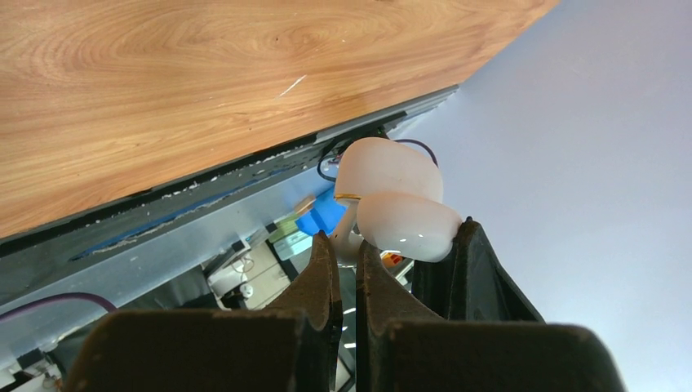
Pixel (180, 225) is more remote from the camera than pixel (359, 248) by 0.326 m.
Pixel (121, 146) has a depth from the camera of 0.218 m.
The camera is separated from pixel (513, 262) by 0.862 m.
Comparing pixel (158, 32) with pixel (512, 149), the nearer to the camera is pixel (158, 32).
